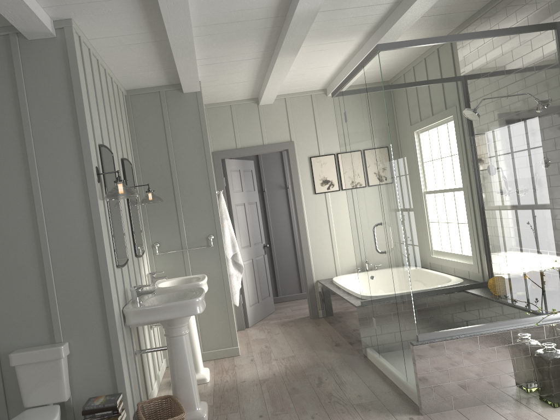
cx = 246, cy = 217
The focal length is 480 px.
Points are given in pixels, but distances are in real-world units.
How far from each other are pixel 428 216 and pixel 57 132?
2406 mm

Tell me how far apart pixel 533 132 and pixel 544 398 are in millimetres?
1673

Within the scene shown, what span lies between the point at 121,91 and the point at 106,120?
3.42 ft

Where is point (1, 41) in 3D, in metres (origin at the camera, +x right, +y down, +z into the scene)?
(-1.52, -1.09, 3.01)

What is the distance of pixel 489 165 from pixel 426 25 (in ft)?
5.43

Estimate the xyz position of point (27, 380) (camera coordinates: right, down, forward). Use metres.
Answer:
(-1.33, 0.99, 2.92)

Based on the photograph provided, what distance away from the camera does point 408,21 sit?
3.66 metres

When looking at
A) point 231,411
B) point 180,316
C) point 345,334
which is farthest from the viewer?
point 345,334

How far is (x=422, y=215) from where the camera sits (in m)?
3.08

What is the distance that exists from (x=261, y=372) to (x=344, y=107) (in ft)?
7.85

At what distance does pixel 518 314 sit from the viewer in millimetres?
3125

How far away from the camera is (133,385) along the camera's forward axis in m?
3.25

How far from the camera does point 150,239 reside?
4808mm

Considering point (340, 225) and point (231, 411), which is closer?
point (231, 411)

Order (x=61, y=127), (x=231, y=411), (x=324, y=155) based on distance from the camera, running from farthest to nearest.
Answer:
(x=324, y=155), (x=231, y=411), (x=61, y=127)

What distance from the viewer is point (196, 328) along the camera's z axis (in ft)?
14.1

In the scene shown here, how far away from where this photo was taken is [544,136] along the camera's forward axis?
10.3ft

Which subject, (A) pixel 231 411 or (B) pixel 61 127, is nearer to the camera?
(B) pixel 61 127

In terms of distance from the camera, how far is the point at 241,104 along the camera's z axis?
589 centimetres

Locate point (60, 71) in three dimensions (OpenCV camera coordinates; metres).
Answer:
(-1.16, -0.91, 3.03)

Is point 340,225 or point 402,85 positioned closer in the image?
point 402,85

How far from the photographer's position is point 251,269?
20.3 feet

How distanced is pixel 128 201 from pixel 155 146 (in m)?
0.95
